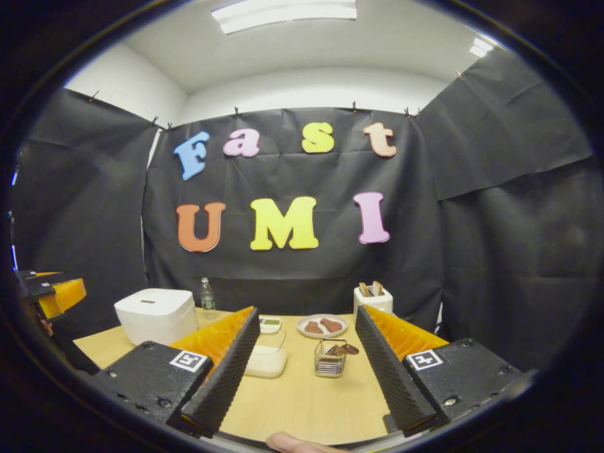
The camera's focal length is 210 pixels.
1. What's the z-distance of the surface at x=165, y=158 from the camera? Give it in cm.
102.9
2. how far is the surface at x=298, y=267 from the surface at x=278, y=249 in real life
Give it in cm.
15.2
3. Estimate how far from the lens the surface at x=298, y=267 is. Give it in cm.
102.7
